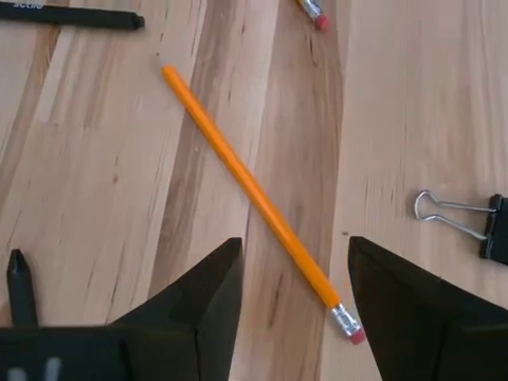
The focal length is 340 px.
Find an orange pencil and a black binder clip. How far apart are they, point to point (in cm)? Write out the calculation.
Orange pencil: pixel (256, 201), depth ≈ 17.4 cm
Black binder clip: pixel (501, 229), depth ≈ 16.3 cm
Difference in the image plane ≈ 11.8 cm
Depth difference = 17.4 − 16.3 = 1.1 cm
Straight-line distance = √(difference in the image plane² + depth difference²) = √(11.8² + 1.1²) = 11.9 cm
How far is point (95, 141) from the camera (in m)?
0.189
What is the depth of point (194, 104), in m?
0.187
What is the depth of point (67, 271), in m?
0.172
